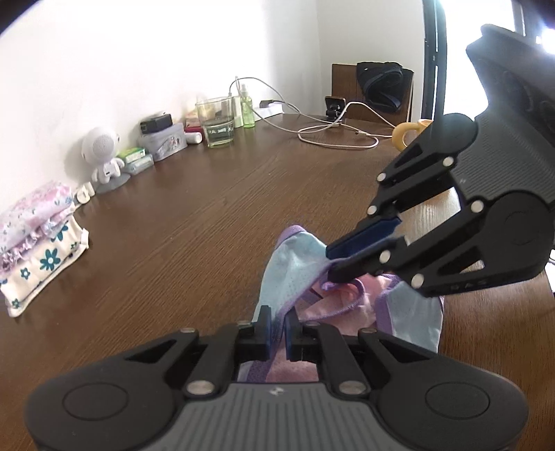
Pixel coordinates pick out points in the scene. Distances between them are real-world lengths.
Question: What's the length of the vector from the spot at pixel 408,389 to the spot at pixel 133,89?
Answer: Around 682 millimeters

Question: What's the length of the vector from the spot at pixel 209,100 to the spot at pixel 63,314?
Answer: Around 527 millimeters

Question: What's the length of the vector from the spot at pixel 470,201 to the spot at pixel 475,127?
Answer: Around 58 millimeters

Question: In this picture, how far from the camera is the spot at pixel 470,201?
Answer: Around 110 millimeters

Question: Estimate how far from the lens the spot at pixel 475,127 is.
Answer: Around 117 millimeters

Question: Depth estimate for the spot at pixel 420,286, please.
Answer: Around 118 millimeters

